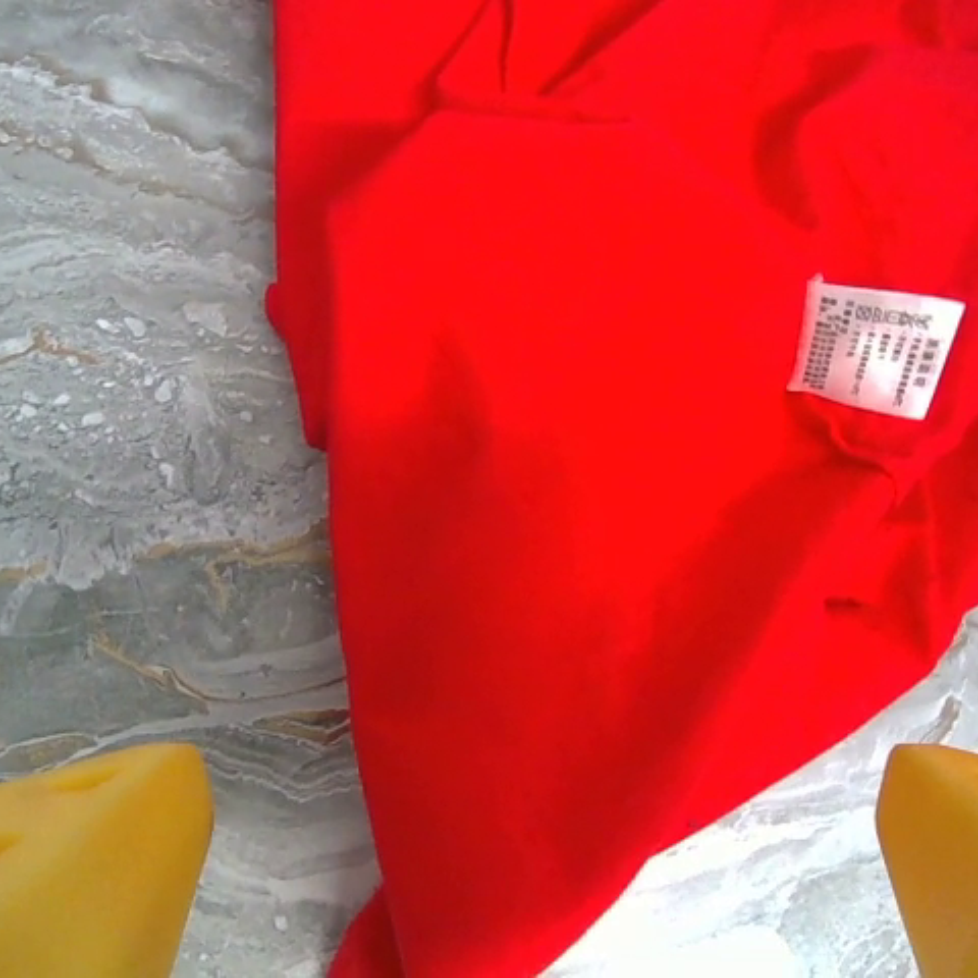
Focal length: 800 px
Which side of the fingers is the white care label on, and how far over, in centimeters? Roughly is fine.

right by 8cm

For the gripper to line up with the white care label, what vertical move in the gripper's frame is needed, in centimeters? Roughly is fine.

up by 2cm

The white care label — depth, in centimeters? Roughly is fine.

about 19cm

